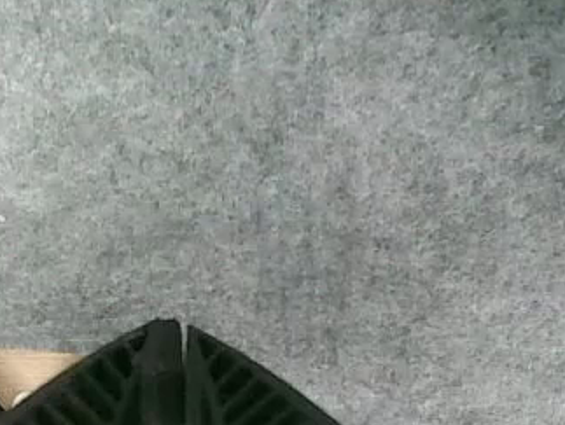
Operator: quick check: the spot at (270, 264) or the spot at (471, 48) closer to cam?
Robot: the spot at (471, 48)
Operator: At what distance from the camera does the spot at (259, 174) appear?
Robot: roughly 19.6 centimeters
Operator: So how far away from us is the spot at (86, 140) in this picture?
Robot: roughly 19.2 centimeters
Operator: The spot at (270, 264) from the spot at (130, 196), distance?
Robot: roughly 4.1 centimeters
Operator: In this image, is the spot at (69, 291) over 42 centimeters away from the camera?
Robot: no
